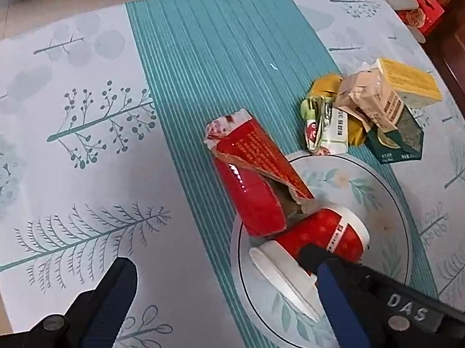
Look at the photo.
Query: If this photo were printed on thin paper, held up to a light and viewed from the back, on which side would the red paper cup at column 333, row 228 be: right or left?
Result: left
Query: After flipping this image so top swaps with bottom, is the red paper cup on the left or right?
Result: right
